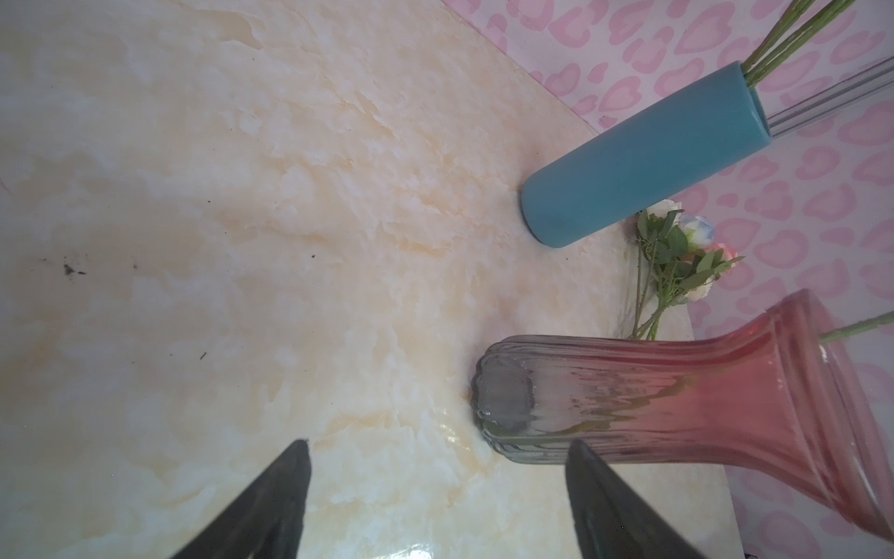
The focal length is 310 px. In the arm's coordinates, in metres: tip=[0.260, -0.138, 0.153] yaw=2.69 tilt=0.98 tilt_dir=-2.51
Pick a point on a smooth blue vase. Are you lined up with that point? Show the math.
Smooth blue vase: at (700, 131)
Going straight down, the gripper lands at: (304, 430)
Error right in the picture ≈ 0.241 m
Error up in the picture ≈ 0.214 m
Picture right, in the arm's axes = (cos(yaw), sin(yaw)) = (cos(2.69), sin(2.69)) = (-0.900, 0.436)
Picture up, in the arm's axes = (-sin(yaw), cos(yaw)) = (-0.436, -0.900)
Move = error right * picture right + error up * picture up = 0.241 * (-0.900, 0.436) + 0.214 * (-0.436, -0.900) = (-0.310, -0.088) m
Goal = tip + move = (0.260, -0.138) + (-0.310, -0.088) = (-0.050, -0.226) m
Distance to move = sqrt((-0.310)^2 + (-0.088)^2) = 0.322 m
Lined up (within 0.02 m)? 0.322 >= 0.02, so no
